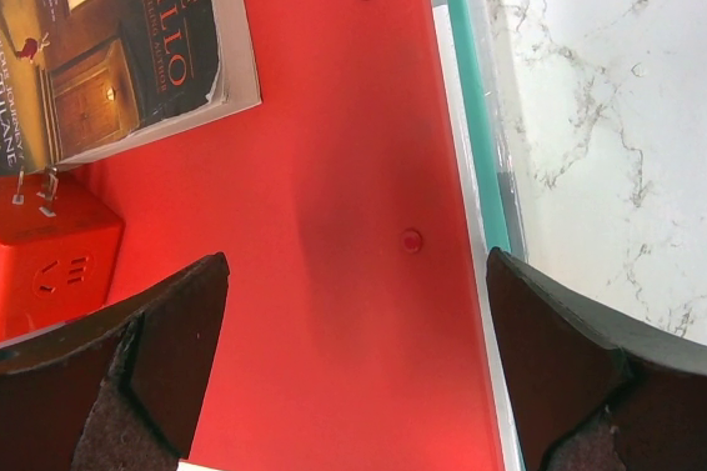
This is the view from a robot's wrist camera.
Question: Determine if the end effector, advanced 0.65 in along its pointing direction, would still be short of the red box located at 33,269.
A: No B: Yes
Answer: B

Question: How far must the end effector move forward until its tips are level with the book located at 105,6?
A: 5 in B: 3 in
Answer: A

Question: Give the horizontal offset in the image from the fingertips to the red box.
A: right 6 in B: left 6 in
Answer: B

